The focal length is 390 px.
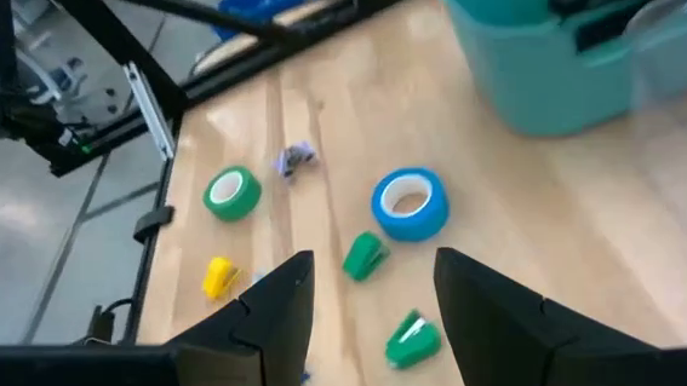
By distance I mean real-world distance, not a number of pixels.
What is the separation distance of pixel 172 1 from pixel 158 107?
0.152m

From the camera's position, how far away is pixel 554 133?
0.323 metres

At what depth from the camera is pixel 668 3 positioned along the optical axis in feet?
0.760

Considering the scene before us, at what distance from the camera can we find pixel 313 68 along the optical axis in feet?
1.850

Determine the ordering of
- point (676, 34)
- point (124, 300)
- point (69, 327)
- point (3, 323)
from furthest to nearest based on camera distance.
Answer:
point (3, 323) → point (69, 327) → point (124, 300) → point (676, 34)

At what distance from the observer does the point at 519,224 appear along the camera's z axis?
0.299 metres

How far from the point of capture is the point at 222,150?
20.95 inches

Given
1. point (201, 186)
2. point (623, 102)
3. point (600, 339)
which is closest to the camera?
point (600, 339)

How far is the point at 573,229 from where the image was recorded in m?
0.281

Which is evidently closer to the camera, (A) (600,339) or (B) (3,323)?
(A) (600,339)

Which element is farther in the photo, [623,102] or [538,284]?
[623,102]

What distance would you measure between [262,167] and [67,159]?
446 millimetres

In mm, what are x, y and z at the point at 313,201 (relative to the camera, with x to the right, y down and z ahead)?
(-31, 9, 404)

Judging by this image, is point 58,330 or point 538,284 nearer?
point 538,284

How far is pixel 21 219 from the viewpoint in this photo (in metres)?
2.677

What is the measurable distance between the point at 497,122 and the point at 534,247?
134 millimetres

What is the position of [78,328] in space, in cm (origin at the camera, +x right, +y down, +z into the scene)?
(-122.0, 62.4, 175.2)

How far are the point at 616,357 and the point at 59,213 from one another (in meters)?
3.095

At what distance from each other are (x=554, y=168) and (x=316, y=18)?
1.422ft

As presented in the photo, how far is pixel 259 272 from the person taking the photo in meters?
0.375

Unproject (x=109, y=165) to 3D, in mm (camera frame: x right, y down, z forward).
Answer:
(-1599, -190, 2633)

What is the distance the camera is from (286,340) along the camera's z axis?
7.1cm
